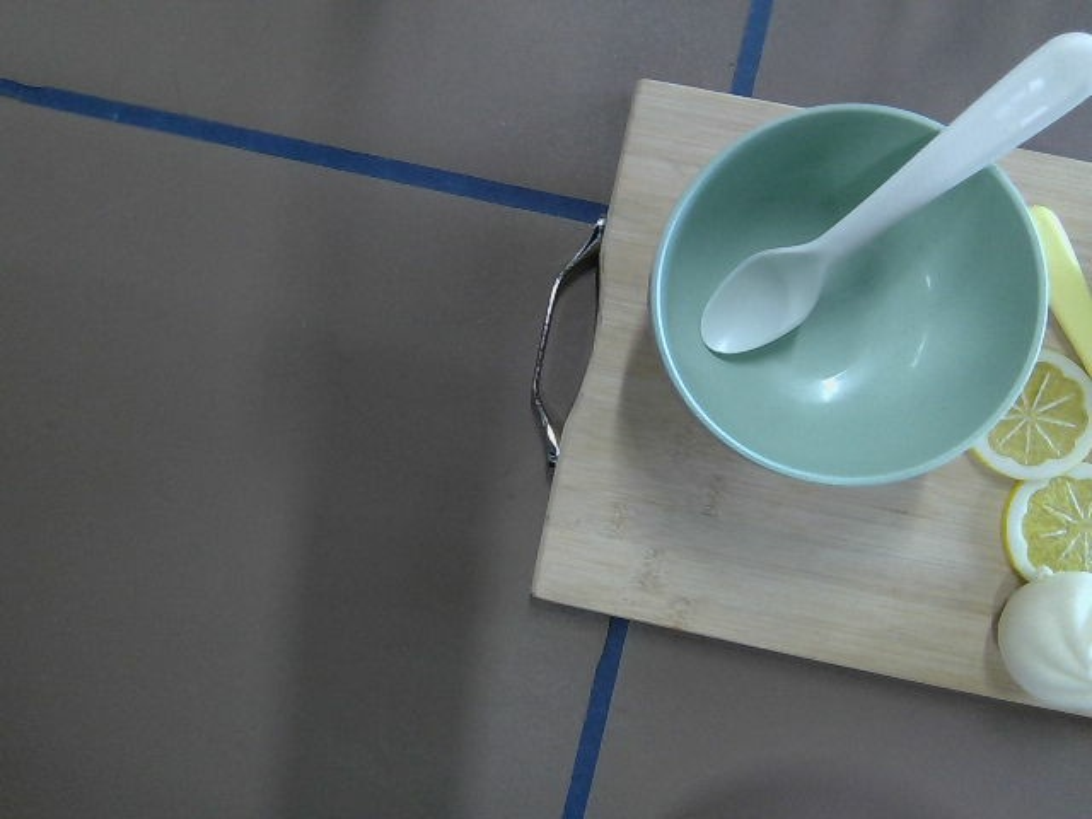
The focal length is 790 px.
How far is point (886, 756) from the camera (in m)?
0.36
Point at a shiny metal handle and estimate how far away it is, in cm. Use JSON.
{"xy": [589, 255], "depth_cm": 36.6}
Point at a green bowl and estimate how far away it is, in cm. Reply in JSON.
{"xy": [915, 350], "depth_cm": 32.0}
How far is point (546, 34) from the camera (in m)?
0.37
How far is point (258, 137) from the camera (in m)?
0.37
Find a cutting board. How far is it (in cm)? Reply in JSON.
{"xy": [673, 533], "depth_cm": 35.7}
